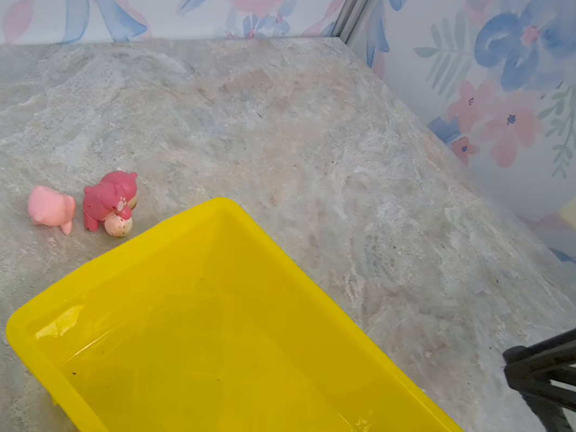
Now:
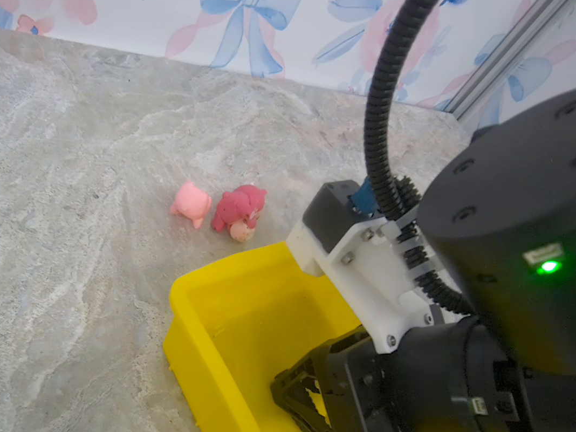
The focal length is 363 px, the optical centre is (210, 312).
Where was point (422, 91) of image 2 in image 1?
[303, 19]
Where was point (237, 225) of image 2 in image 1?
[109, 219]
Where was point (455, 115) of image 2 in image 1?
[342, 37]
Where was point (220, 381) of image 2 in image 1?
[79, 419]
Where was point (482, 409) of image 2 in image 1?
moved
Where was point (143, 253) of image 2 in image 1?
[7, 280]
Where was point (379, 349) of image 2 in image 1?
moved
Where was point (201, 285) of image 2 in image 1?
[45, 312]
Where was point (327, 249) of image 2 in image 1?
moved
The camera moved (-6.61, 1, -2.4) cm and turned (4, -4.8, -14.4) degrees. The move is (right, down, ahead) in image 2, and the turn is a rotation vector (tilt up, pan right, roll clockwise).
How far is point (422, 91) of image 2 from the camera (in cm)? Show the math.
Match in image 1: (303, 19)
Lens distortion: small, but non-square pixels can throw off triangulation
Depth ≈ 67.9 cm
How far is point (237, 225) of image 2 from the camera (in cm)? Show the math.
Match in image 1: (109, 219)
Lens distortion: small
With the camera's turn undone = (109, 219) rotated by (-4, 4.8, 14.4) degrees = (164, 229)
Disparity in x = 164 - 237 = -73 px
Pixels from centre = 164 - 210 = -46 px
Depth = (focal length * move right - pixels from centre * move ahead) / disparity = (363 * (-6.61) - (-46) * (-2.4)) / (-73) = (-2399.43 - 110.4) / (-73) = -2509.83 / (-73) = 34.4 cm
